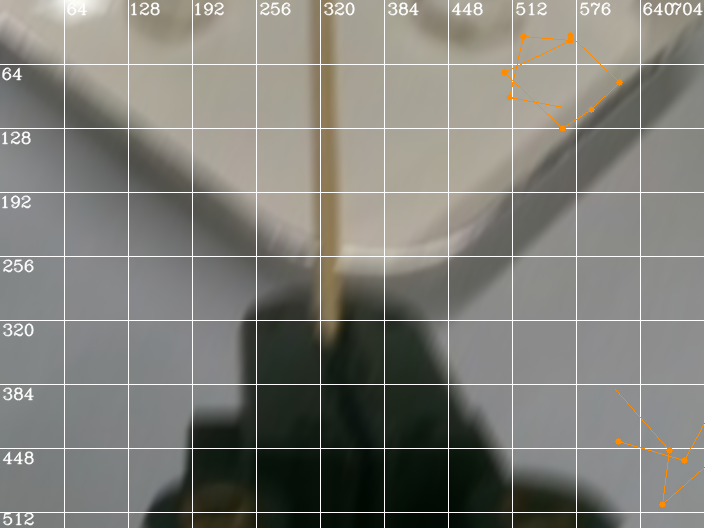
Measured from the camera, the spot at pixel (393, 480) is 8cm away.
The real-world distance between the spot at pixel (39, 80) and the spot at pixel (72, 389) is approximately 8cm.
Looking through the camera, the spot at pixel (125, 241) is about 18cm away.
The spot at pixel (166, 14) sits 22cm from the camera.
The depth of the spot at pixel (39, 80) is 21cm.
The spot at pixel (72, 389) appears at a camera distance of 16cm.
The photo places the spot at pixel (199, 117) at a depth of 21cm.
